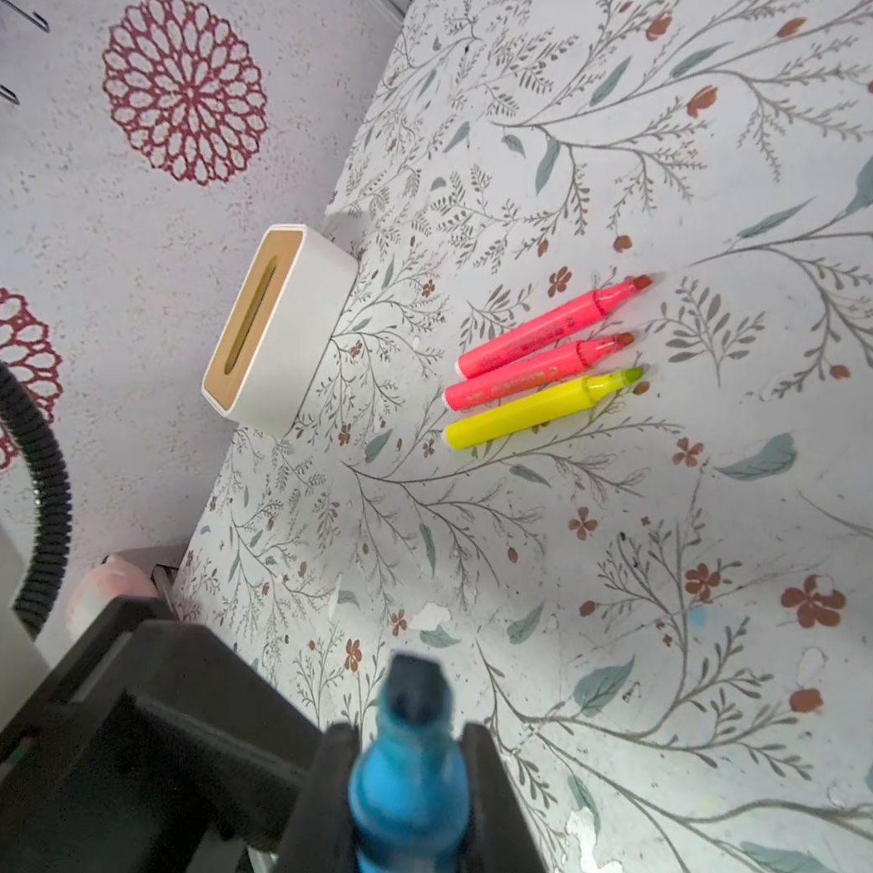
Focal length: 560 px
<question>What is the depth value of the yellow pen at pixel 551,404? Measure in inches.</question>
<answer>11.1 inches</answer>
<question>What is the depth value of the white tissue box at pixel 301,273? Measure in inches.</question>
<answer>19.6 inches</answer>
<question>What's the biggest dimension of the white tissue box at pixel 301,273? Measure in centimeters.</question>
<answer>17.3 centimeters</answer>
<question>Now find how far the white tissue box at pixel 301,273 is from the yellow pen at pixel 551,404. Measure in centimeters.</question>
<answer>29.8 centimeters</answer>
